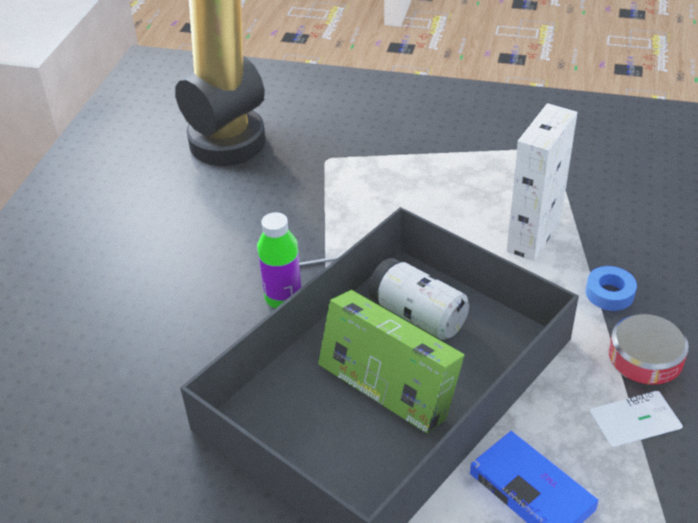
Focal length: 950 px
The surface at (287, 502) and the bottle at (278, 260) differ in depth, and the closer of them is the surface at (287, 502).
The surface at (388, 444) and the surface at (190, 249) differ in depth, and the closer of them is the surface at (388, 444).
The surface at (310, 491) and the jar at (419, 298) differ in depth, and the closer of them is the surface at (310, 491).
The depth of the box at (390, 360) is 102.9cm.
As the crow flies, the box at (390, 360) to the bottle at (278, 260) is 19.9cm.
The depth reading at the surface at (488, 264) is 115.5cm.
